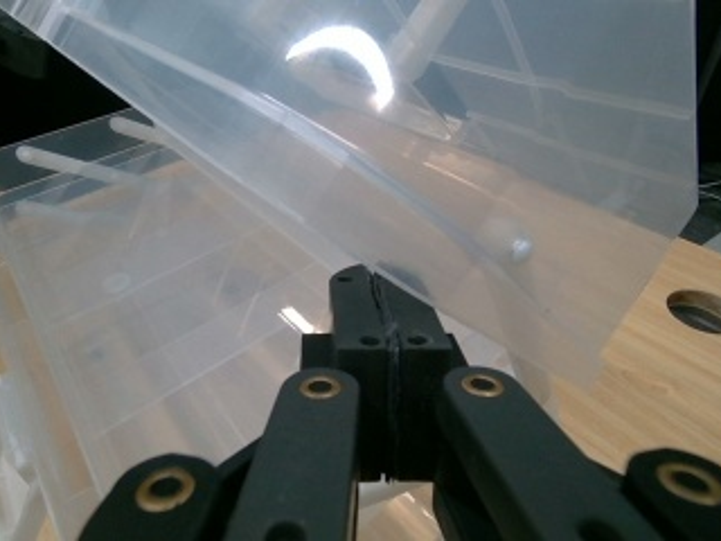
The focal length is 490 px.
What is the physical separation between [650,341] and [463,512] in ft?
1.174

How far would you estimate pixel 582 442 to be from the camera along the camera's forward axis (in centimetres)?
30.6

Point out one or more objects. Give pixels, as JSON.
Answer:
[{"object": "lid", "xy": [440, 136]}]

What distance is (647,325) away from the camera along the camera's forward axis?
381 millimetres

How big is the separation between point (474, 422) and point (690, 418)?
1.076ft

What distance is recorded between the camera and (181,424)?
11.07 inches

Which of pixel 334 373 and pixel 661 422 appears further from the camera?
pixel 661 422

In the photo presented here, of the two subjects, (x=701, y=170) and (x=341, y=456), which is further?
(x=701, y=170)

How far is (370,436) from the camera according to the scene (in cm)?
8.2

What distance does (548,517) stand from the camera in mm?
50

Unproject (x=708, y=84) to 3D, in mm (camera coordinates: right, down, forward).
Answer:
(1194, -640, 1750)

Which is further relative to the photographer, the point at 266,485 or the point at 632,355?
the point at 632,355

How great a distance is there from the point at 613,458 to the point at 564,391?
50 millimetres

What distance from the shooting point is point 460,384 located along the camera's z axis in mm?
73

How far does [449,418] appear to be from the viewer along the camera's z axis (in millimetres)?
70

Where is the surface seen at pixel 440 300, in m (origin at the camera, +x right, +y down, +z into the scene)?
(0.017, 0.007, 0.107)

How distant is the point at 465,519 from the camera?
70mm

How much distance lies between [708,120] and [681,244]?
1.719 metres
